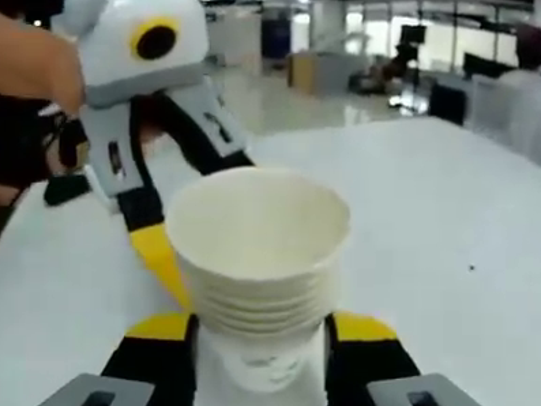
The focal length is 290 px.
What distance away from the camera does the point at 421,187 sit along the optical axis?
0.443m

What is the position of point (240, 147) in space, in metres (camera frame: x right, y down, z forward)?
(-0.019, -0.034, 0.178)

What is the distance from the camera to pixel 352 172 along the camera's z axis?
492 millimetres

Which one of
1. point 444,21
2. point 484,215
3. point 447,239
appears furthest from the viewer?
point 444,21

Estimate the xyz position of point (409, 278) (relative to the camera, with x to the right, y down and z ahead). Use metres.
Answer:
(0.146, 0.081, 0.272)

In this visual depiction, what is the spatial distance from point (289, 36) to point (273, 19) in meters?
0.516

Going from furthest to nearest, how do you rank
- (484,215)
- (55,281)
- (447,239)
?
(484,215) > (447,239) > (55,281)

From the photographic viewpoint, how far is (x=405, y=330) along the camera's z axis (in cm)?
21.8

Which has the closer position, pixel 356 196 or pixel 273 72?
pixel 356 196

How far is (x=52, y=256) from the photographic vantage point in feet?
0.943

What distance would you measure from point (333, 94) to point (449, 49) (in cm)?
262.3

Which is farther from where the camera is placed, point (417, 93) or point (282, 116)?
point (417, 93)

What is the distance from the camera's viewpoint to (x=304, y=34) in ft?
17.837

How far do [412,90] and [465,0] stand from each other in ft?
7.577

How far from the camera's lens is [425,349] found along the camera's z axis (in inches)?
7.78

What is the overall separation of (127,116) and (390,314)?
10.32 inches

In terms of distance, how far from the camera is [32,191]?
1.436 feet

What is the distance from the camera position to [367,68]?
198.83 inches

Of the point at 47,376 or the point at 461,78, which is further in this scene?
the point at 461,78

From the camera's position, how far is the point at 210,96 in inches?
6.93

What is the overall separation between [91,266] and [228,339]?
0.856 feet

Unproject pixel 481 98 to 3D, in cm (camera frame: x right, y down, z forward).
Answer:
(137.3, -64.4, 140.8)

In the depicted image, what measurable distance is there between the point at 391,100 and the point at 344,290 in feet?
17.517
